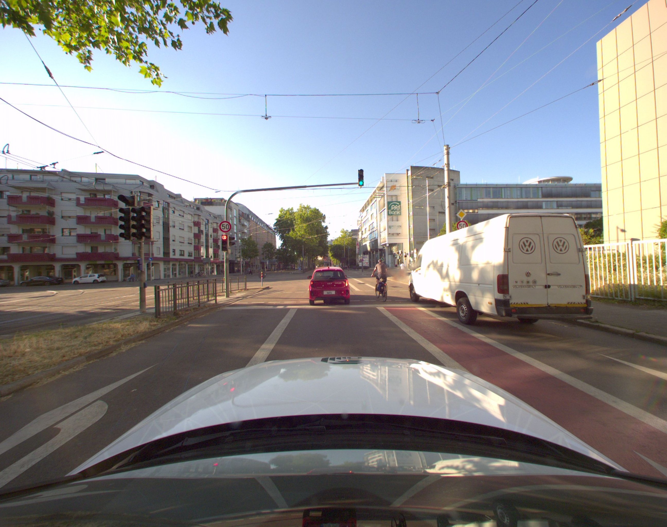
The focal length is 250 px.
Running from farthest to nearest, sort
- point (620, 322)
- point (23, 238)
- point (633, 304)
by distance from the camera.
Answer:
1. point (23, 238)
2. point (633, 304)
3. point (620, 322)

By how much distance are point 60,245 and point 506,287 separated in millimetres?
57285

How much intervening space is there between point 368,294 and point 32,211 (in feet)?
181

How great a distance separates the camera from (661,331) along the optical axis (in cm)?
512

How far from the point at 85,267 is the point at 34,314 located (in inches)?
1604

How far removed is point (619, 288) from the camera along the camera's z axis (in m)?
8.39

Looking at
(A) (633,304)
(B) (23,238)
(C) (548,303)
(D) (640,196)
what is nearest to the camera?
(C) (548,303)

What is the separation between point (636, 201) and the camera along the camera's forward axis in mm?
21185

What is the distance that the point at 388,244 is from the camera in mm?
65741

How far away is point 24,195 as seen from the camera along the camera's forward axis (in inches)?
1489

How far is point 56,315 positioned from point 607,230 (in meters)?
38.8

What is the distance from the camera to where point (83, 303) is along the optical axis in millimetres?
12952

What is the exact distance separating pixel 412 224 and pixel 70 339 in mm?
61679

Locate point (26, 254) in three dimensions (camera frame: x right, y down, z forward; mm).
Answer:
(-45565, -1101, 36523)

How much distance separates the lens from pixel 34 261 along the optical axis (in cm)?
3685

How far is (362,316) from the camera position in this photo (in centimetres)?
750

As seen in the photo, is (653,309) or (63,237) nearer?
(653,309)

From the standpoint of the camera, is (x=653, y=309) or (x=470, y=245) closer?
(x=470, y=245)

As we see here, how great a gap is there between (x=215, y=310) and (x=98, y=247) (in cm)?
4593

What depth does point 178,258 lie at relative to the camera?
48991mm

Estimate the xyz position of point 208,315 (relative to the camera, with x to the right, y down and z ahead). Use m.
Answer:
(-4.09, 1.67, 7.90)

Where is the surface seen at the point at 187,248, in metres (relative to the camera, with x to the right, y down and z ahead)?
(-33.08, -3.03, 54.93)
